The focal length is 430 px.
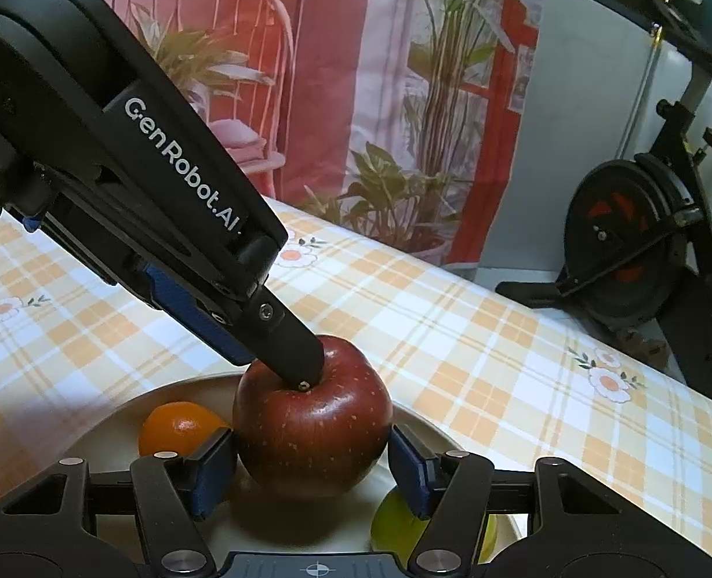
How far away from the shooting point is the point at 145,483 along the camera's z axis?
73mm

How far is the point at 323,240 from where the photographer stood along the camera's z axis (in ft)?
1.23

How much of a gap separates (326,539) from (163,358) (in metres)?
0.14

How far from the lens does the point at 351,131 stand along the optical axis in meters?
0.71

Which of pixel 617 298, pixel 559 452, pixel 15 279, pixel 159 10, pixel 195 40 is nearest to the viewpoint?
pixel 559 452

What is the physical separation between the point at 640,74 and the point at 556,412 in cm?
145.8

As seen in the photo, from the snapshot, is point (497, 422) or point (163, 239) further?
point (497, 422)

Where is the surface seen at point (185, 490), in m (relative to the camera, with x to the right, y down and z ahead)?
(-0.038, 0.045, 0.085)

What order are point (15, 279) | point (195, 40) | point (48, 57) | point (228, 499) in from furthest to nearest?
point (195, 40) > point (15, 279) > point (228, 499) > point (48, 57)

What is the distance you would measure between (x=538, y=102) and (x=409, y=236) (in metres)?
0.72

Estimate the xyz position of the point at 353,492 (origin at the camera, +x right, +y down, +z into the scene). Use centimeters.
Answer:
(0.0, 8.7, 17.1)

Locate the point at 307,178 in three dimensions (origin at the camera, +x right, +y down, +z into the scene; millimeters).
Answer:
(-81, -192, 733)

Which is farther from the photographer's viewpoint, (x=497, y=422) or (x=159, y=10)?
(x=159, y=10)

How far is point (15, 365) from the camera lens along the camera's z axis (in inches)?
7.81

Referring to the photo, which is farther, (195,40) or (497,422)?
(195,40)

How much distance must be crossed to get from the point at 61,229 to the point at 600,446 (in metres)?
0.29

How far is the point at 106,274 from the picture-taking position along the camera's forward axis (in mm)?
144

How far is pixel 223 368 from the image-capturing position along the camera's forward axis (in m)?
0.23

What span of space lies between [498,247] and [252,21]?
1097 millimetres

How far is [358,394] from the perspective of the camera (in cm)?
12.7

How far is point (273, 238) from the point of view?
0.09 metres

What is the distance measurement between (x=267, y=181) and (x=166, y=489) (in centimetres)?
67.7

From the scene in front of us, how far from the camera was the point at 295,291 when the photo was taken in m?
0.30
